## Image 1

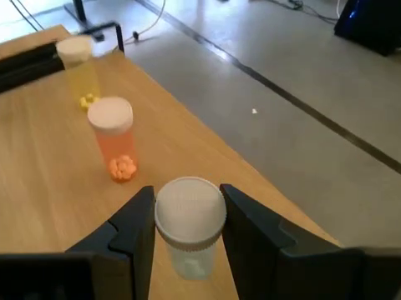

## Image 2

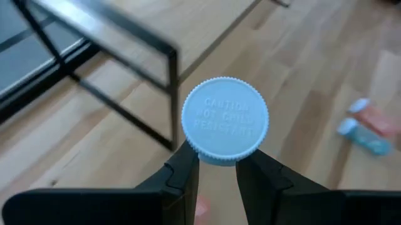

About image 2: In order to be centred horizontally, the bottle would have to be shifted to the left.
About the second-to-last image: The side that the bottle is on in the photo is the left.
